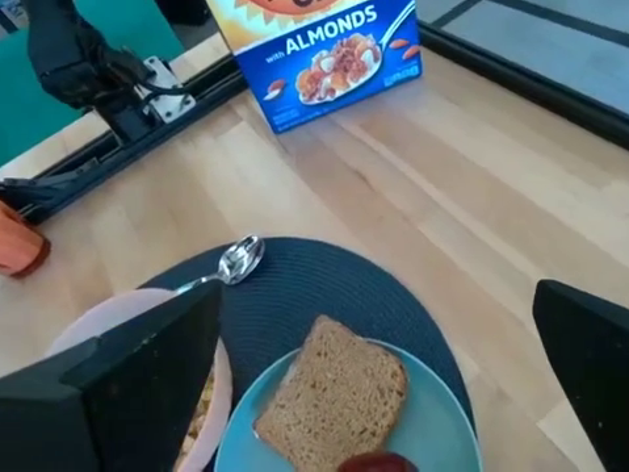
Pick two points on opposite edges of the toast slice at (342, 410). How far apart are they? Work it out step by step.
Real size ≈ 8.6 cm
Endpoints: (285, 376), (386, 437)
Apparent size = √((386 - 285)² + (437 - 376)²) = 118 px
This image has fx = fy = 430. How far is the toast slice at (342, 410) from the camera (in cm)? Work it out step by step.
Depth = focal length · real size / apparent size = 430 · 8.6 / 118 = 31.3 cm
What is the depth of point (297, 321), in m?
0.381
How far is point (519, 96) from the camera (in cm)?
46.4
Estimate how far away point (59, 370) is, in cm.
6.4
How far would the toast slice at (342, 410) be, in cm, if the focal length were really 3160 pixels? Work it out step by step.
Depth = focal length · real size / apparent size = 3160 · 8.6 / 118 = 230.3 cm
